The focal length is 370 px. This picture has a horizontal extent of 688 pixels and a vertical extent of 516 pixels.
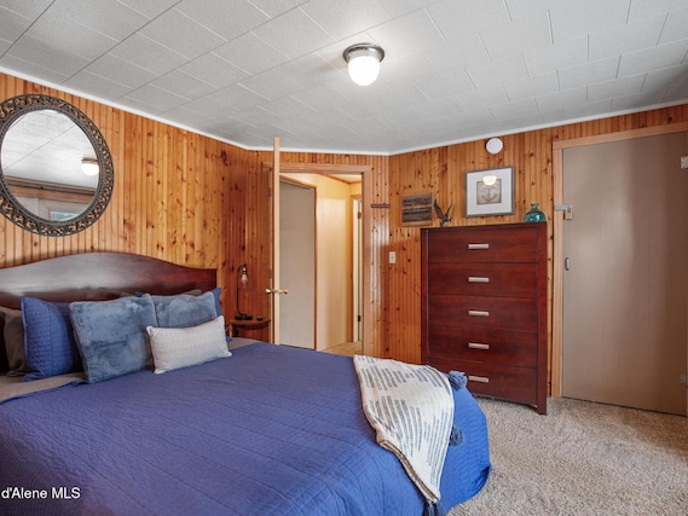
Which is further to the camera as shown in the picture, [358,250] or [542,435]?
[358,250]

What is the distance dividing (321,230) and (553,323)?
2715mm

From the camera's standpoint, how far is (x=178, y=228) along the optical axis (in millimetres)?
3156

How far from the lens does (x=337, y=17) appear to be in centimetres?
176

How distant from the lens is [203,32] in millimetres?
1895

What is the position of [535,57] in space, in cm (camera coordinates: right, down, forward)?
(110, -115, 215)

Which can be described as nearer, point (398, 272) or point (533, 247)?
point (533, 247)

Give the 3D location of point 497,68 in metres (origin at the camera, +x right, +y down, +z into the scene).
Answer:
(0.93, -1.15, 2.27)

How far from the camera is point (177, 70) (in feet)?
7.49

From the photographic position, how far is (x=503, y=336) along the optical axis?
9.64 ft

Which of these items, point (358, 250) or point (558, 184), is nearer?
point (558, 184)

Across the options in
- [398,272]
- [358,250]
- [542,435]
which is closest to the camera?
[542,435]

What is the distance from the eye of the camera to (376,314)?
13.2 ft

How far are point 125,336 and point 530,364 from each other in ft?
9.02

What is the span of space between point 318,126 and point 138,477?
2842 millimetres

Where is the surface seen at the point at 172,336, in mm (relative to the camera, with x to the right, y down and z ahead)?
(-938, 429, 2044)

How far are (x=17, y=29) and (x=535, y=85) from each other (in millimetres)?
2962

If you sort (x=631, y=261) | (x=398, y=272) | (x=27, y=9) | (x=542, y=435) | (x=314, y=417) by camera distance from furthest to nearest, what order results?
(x=398, y=272), (x=631, y=261), (x=542, y=435), (x=27, y=9), (x=314, y=417)

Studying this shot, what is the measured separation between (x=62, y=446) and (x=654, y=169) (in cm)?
390

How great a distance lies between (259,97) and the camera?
268 centimetres

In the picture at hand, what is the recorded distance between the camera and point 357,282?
5.35 metres

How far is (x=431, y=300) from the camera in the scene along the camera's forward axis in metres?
3.23

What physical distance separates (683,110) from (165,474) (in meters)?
3.88
